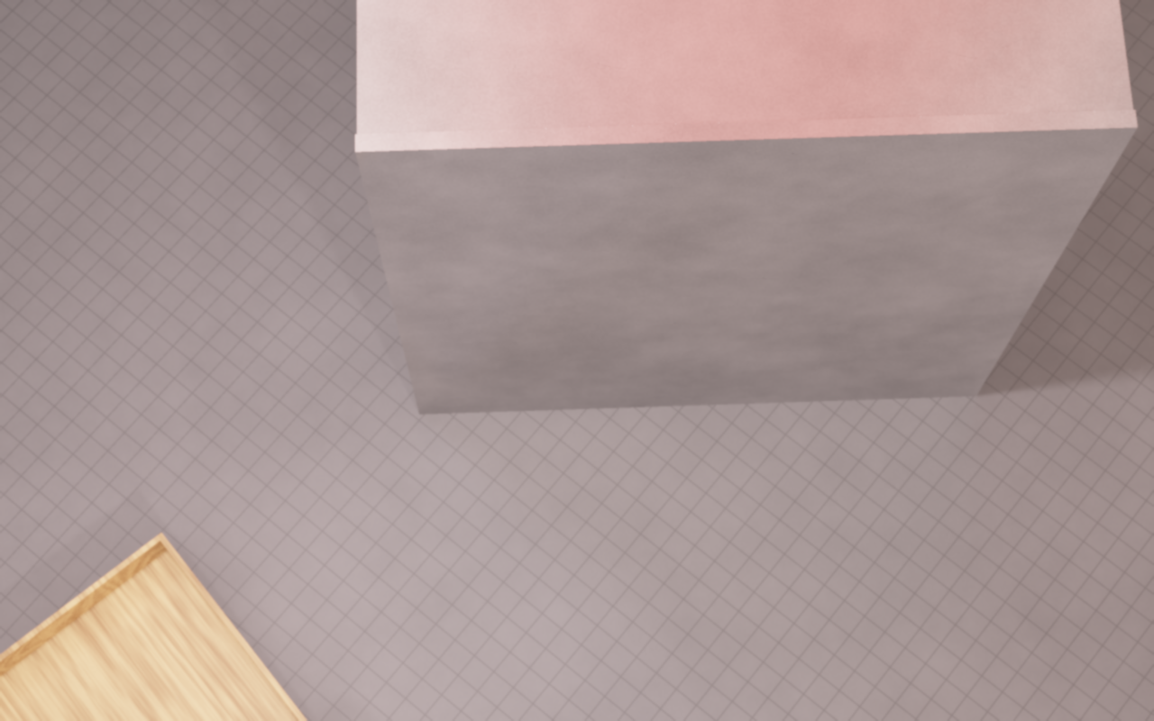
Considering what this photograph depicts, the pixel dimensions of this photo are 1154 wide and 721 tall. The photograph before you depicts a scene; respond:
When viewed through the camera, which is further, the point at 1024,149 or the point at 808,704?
the point at 808,704

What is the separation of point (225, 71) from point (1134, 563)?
1.576 ft

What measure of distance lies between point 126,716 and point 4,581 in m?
0.084

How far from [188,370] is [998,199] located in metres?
0.399

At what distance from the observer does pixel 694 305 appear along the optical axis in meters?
0.827

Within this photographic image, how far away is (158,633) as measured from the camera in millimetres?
916

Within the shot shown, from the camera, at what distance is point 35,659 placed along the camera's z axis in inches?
35.93

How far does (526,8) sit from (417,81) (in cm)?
4.4

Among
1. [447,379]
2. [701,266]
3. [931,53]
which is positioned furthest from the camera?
[447,379]

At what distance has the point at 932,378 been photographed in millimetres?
927

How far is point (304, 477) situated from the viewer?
942 mm

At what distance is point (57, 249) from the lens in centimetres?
97.7

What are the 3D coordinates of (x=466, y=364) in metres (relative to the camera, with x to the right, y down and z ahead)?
(-0.047, 0.002, 0.886)

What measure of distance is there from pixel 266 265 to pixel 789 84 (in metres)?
0.363

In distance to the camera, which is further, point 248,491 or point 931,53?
point 248,491

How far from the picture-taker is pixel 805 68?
68.7cm

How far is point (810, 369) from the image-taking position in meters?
0.909

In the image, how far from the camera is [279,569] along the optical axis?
0.929m

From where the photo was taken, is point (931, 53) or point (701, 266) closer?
point (931, 53)

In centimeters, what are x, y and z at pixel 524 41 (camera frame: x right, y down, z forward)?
(-1.7, -10.5, 69.0)

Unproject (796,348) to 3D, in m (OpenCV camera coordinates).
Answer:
(0.092, -0.005, 0.880)

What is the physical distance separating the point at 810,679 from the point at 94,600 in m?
0.314

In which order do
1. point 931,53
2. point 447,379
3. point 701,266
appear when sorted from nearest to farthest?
point 931,53 < point 701,266 < point 447,379
